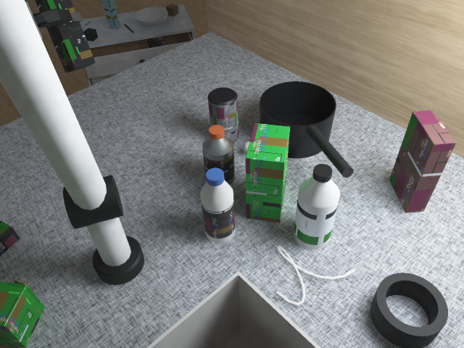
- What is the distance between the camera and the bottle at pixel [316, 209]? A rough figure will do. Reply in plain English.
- The bottle at pixel [316, 209] has a depth from the camera of 67 cm.
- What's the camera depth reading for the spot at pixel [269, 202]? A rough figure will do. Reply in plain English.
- The distance between the camera and the spot at pixel [269, 202] comes out to 76 cm.
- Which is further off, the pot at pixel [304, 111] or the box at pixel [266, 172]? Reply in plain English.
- When the pot at pixel [304, 111] and the box at pixel [266, 172] are compared by camera distance, the farther is the pot.
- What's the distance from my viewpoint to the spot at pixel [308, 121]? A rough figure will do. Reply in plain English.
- The spot at pixel [308, 121] sits 101 cm from the camera.
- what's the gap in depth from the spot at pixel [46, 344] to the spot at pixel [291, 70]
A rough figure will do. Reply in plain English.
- The spot at pixel [291, 70] sits deeper in the scene than the spot at pixel [46, 344], by 53 cm.
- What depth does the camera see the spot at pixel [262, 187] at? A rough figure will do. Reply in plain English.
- The camera is separated from the spot at pixel [262, 187] by 73 cm.
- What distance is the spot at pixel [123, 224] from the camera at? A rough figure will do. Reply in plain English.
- The distance between the lens and the spot at pixel [123, 224] is 81 cm.
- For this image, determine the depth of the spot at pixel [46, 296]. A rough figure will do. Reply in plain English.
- Measured from the camera, the spot at pixel [46, 296] is 70 cm away.
